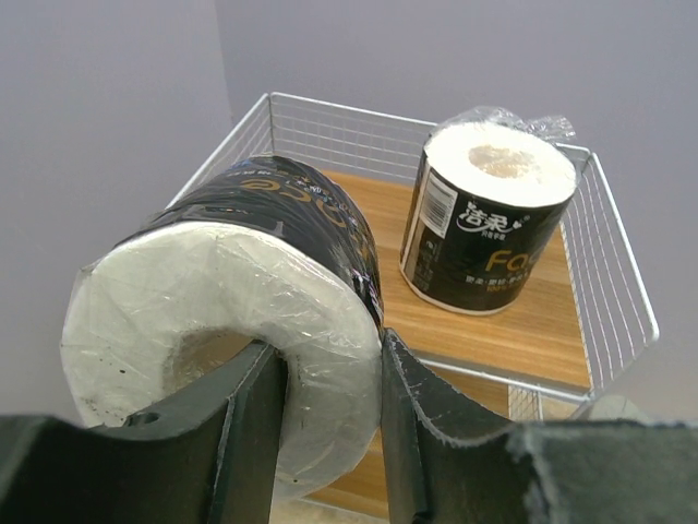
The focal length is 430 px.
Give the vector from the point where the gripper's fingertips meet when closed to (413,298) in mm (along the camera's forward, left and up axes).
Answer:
(173, -52, -1)

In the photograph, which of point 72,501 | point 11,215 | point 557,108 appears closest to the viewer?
point 72,501

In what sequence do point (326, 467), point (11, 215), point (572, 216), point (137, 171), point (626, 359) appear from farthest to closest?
point (137, 171)
point (572, 216)
point (11, 215)
point (626, 359)
point (326, 467)

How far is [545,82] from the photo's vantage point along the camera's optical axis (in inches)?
16.72

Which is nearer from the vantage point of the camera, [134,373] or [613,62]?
[134,373]

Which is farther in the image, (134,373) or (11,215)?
(11,215)

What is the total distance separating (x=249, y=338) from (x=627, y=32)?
0.442 metres

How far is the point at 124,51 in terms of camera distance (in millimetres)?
368

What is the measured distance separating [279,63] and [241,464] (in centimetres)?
48.9

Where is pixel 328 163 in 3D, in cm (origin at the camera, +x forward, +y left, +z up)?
(43.1, 2.8, 10.3)

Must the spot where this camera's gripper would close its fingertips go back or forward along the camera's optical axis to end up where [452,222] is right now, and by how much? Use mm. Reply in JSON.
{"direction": "forward", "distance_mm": 113}

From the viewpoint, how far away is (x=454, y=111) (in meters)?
0.470

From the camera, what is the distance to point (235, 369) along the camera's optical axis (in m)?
0.100

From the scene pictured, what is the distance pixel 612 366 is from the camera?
26.9cm

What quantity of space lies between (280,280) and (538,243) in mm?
207

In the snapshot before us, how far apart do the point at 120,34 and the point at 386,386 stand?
15.86 inches

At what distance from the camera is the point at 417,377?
0.096 m

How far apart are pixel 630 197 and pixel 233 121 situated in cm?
48.6

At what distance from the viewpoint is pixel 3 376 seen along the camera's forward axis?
0.328 m

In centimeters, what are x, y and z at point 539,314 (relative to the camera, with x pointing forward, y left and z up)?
(31.7, -13.7, -3.7)

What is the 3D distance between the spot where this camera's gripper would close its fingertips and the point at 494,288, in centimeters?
17.5

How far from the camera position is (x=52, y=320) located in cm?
35.9

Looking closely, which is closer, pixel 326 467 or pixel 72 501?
pixel 72 501

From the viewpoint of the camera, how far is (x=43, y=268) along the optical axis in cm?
33.5

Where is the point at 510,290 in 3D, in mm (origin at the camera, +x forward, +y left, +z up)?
(296, -108, -18)

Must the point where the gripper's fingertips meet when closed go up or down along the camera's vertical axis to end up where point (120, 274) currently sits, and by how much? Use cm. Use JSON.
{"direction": "up", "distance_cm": 2.2}

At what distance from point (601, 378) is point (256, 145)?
334 mm
